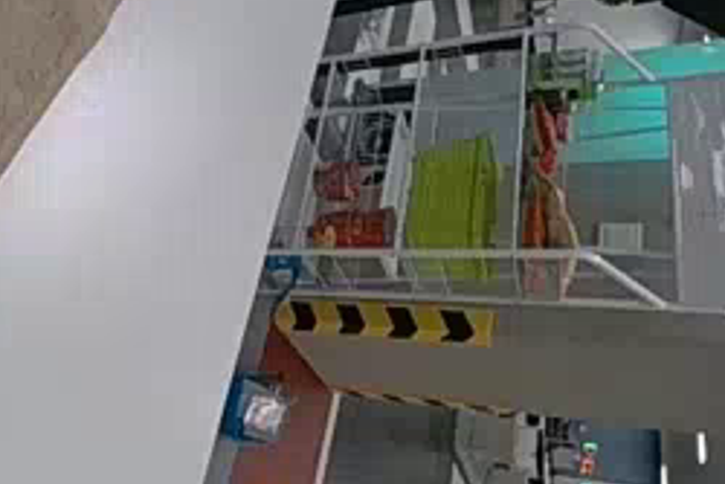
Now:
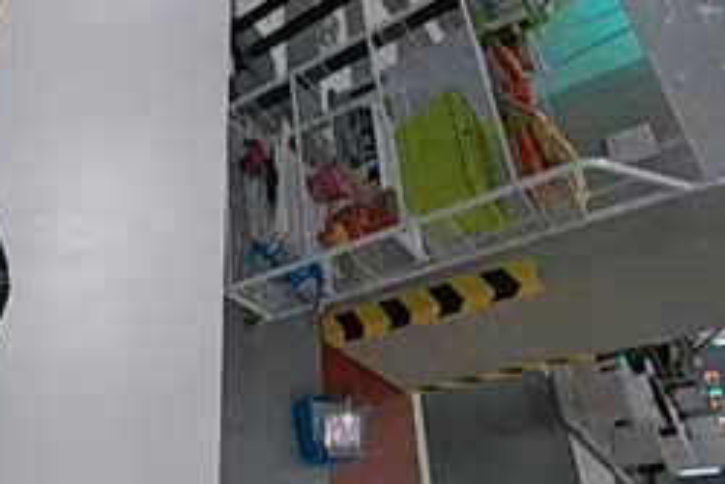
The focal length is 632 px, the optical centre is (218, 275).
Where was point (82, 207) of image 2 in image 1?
[146, 217]
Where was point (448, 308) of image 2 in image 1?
[400, 331]
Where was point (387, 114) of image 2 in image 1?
[408, 129]
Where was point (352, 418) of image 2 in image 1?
[276, 405]
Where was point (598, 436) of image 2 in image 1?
[477, 470]
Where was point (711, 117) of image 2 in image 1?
[707, 248]
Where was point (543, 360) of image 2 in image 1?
[464, 403]
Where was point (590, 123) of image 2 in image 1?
[590, 203]
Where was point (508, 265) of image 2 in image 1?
[469, 311]
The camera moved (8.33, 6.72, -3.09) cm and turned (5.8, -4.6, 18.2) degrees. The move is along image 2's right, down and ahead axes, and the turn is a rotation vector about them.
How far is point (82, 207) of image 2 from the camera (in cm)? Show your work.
Match in image 1: (146, 217)
Lens distortion: small
Without the rotation = (146, 217) rotated by (-5.8, 4.6, -18.2) degrees = (192, 297)
Disparity in x = 192 - 82 = 110 px
Pixels from centre = 192 - 218 = -26 px
Depth = (focal length * move right - pixels from centre * move ahead) / disparity = (632 * 8.33 - (-26) * (-3.09)) / 110 = (5264.56 - 80.34) / 110 = 5184.22 / 110 = 47.1 cm
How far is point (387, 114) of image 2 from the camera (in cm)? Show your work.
Match in image 1: (408, 129)
Lens distortion: small
Without the rotation = (408, 129) rotated by (-5.8, 4.6, -18.2) degrees = (413, 132)
Disparity in x = 413 - 387 = 26 px
Pixels from centre = 413 - 218 = 195 px
Depth = (focal length * move right - pixels from centre * move ahead) / disparity = (632 * 8.33 - 195 * (-3.09)) / 26 = (5264.56 - (-602.55)) / 26 = 5867.11 / 26 = 225.7 cm
